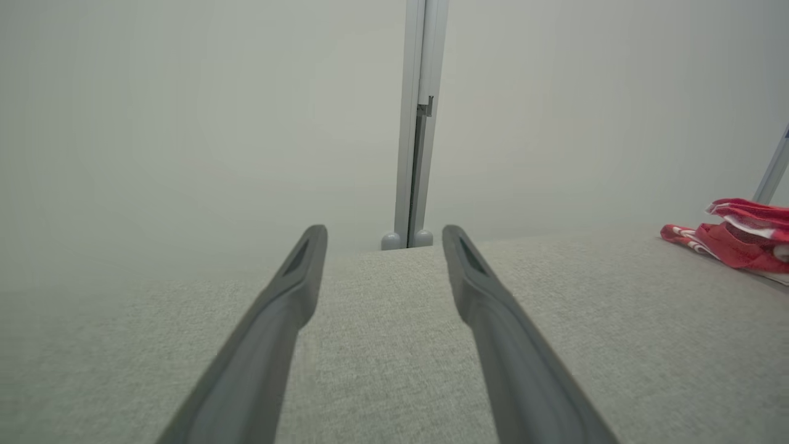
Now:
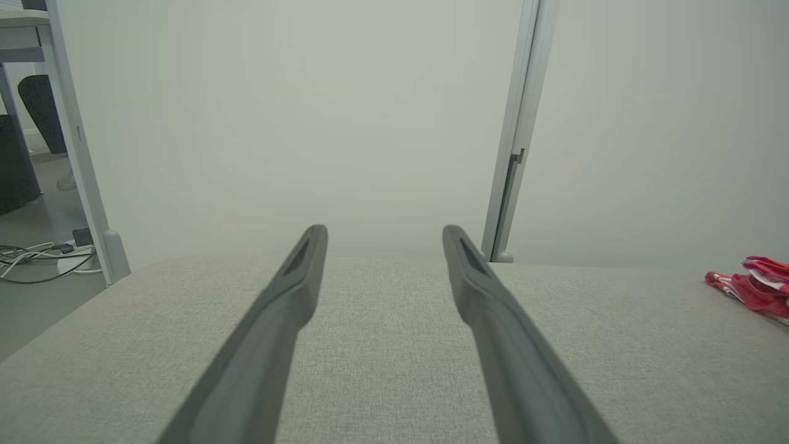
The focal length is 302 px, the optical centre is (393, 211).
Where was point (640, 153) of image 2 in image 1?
[560, 97]
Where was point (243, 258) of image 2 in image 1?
out of view
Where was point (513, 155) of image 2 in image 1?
[420, 106]
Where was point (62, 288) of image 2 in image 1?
out of view
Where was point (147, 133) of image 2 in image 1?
out of view
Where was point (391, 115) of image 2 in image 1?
[240, 47]
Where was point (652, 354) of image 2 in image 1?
[678, 385]
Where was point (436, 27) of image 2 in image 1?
out of view
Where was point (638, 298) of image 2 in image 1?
[608, 276]
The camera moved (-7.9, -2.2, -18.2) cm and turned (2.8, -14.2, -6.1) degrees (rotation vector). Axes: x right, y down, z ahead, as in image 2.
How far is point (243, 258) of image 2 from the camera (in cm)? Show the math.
In image 1: out of view, so can't triangulate
Estimated depth: about 48.2 cm
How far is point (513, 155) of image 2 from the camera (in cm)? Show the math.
In image 1: (420, 106)
Lens distortion: small
Without the rotation = (420, 106) rotated by (-2.8, 14.2, 6.1) degrees = (509, 124)
Shift in y = 124 - 155 = -31 px
Pixels from centre = 124 - 211 = -87 px
Depth = (focal length * move down - pixels from centre * move ahead) / shift = (302 * (-2.2) - (-87) * (-18.2)) / (-31) = (-664.4 - 1583.4) / (-31) = -2247.8 / (-31) = 72.5 cm
